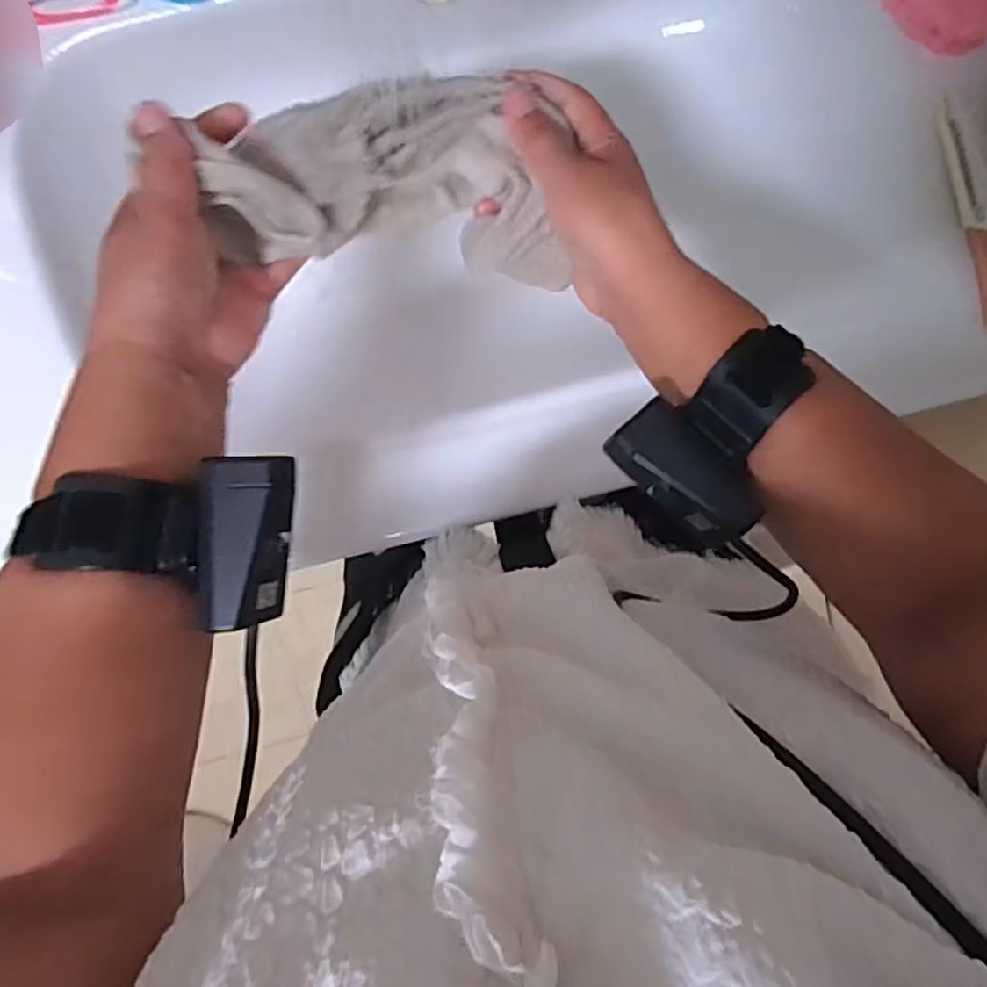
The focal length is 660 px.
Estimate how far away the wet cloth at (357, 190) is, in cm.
34.2
